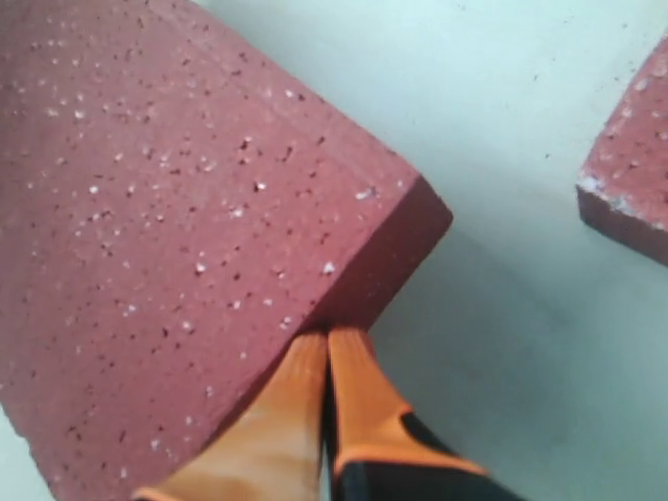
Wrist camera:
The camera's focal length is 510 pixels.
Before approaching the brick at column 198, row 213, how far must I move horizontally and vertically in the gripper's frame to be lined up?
Left by 34 millimeters, up by 29 millimeters.
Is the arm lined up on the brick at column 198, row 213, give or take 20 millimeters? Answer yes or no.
No.
